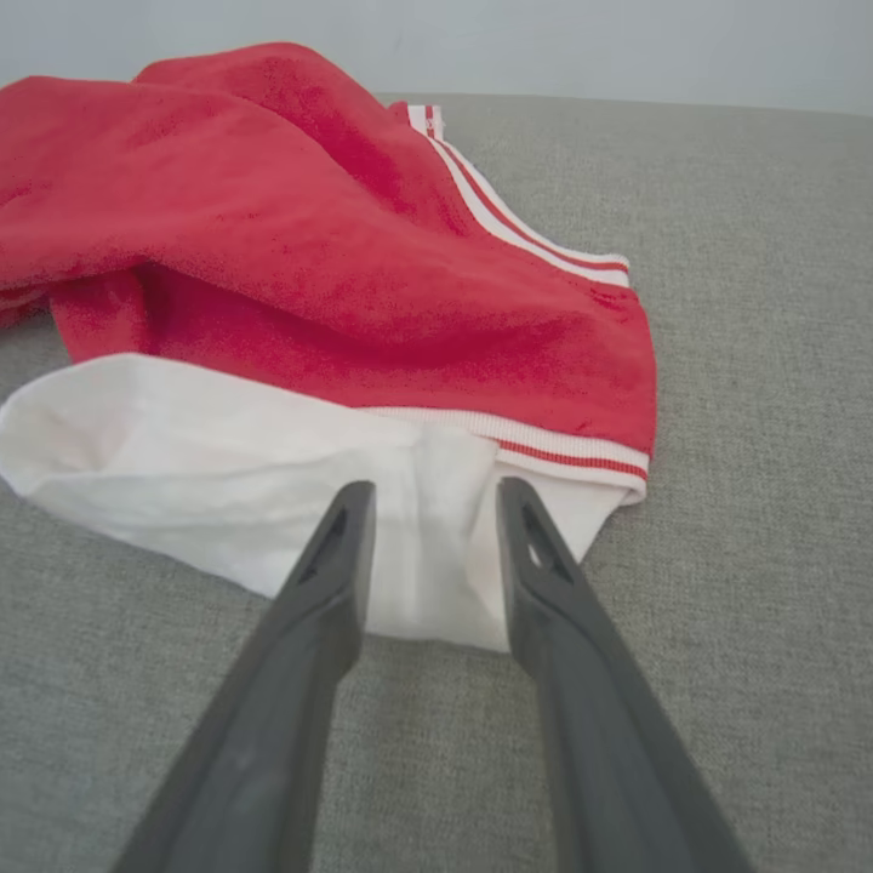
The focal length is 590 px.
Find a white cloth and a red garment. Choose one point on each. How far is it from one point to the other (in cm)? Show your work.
White cloth: at (189, 458), depth ≈ 16.1 cm
Red garment: at (247, 222), depth ≈ 18.9 cm
Gap across the image ≈ 7.8 cm
Depth gap = 18.9 - 16.1 = 2.8 cm
Distance = √(gap across the image² + depth gap²) = √(7.8² + 2.8²) = 8.3 cm
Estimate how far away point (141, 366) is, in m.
0.169
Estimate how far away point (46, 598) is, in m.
0.156
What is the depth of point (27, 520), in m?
0.169
